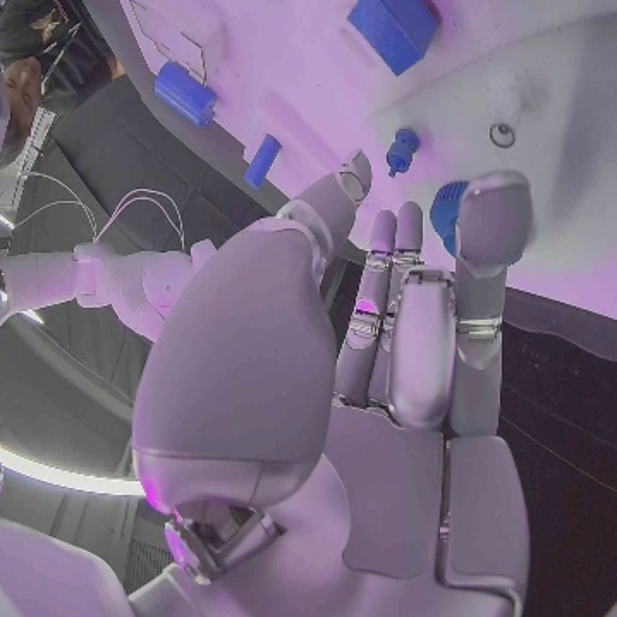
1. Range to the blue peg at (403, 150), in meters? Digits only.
0.103
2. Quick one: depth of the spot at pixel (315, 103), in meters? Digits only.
0.123
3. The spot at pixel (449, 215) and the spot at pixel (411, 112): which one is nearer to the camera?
spot at pixel (411, 112)
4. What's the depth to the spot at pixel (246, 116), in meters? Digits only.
0.191
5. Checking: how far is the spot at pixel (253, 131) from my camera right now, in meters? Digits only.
0.196
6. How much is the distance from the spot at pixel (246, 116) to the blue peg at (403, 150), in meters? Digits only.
0.164
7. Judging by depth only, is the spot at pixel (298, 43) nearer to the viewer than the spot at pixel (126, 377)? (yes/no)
Yes
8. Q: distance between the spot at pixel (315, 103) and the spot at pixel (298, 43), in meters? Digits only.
0.040
